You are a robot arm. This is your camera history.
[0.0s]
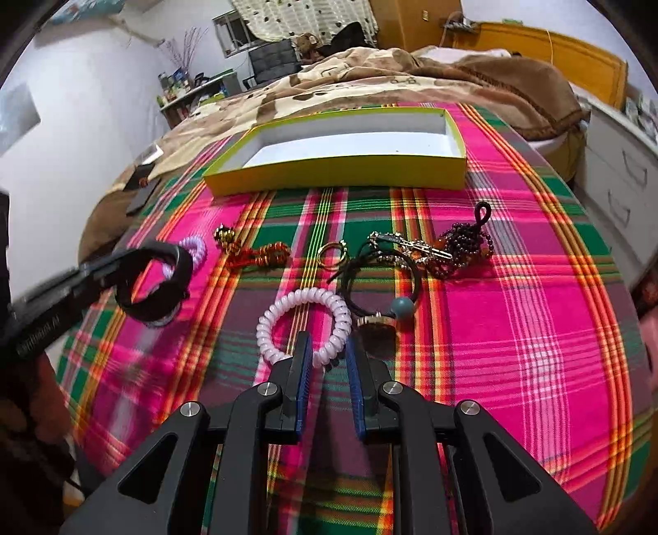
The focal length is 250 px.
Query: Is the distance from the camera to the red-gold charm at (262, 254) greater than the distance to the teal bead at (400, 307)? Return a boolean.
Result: true
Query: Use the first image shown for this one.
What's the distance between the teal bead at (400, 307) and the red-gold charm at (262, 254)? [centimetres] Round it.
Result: 11 centimeters
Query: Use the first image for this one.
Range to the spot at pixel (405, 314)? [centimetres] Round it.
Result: 13 centimeters
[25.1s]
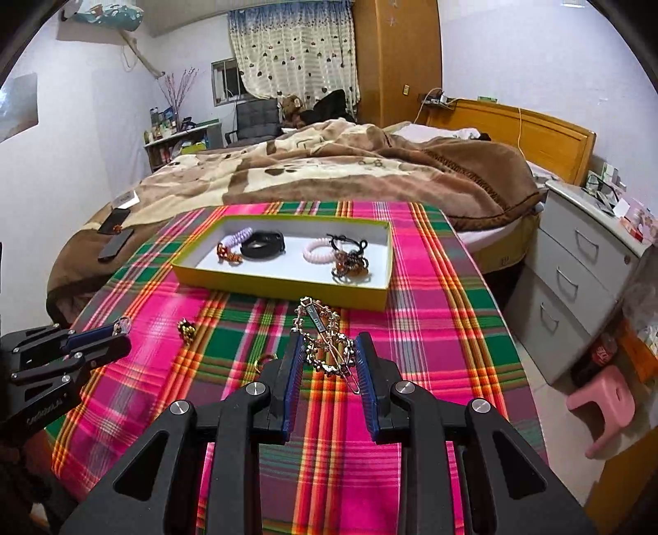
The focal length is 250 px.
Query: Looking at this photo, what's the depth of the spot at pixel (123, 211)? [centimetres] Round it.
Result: 69 centimeters
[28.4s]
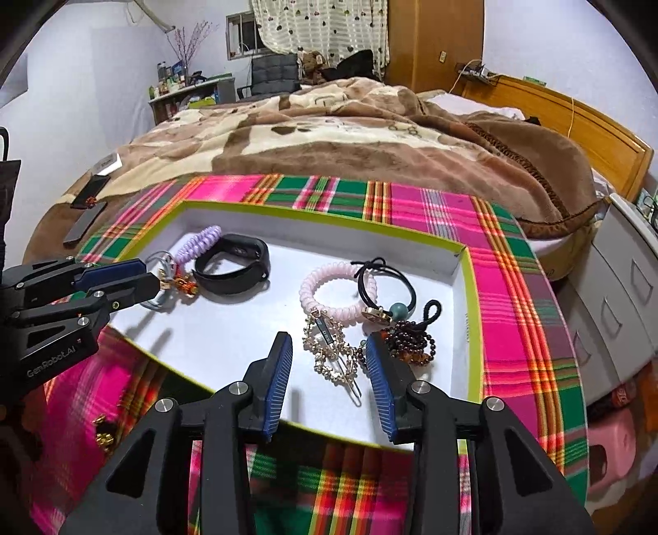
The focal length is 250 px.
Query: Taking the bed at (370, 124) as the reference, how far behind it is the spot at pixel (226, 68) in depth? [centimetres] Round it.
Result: 95 centimeters
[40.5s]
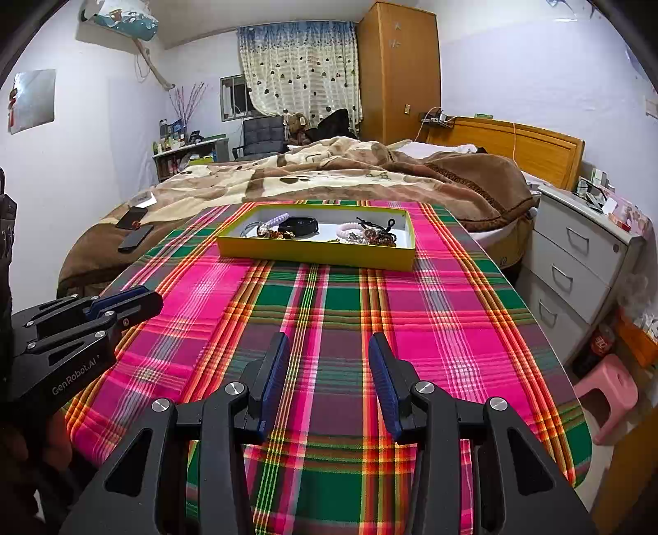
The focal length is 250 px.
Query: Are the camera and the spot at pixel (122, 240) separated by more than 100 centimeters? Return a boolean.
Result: false
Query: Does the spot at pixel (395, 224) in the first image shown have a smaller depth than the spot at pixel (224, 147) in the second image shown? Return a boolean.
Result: true
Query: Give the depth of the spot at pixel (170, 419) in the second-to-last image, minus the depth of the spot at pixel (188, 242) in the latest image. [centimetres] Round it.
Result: -35 centimeters
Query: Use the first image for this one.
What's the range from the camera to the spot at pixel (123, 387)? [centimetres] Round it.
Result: 14 centimeters
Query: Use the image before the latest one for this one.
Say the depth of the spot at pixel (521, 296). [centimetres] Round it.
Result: 18 centimeters
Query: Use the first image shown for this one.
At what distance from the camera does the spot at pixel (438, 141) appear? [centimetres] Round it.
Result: 25 centimeters
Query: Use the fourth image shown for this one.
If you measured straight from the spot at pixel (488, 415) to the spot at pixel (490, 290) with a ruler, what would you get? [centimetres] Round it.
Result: 26 centimeters
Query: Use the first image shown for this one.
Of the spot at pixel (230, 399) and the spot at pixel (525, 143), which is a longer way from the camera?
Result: the spot at pixel (525, 143)
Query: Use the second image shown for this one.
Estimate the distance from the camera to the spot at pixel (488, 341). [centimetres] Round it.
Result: 22 centimeters
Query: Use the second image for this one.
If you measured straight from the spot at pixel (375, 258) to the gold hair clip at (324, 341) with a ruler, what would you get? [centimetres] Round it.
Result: 23 centimeters
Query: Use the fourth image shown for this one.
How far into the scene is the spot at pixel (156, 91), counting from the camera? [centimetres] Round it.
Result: 167 centimeters
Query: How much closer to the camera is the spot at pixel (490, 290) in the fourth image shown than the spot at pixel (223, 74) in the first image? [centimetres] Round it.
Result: 151 centimeters
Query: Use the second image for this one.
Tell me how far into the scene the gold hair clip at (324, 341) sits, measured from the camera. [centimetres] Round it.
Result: 13 centimeters
